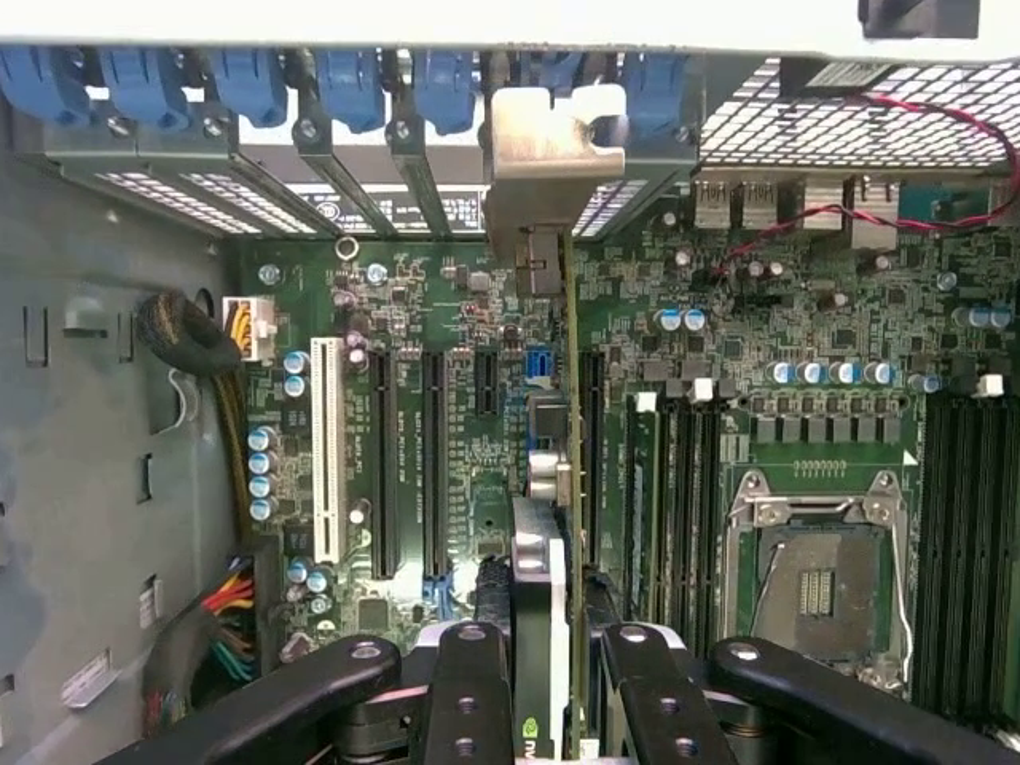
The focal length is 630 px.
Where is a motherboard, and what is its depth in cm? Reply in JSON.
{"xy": [767, 389], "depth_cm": 25.2}
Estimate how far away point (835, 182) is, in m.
0.219
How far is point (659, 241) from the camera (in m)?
0.246
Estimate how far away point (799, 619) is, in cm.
25.7
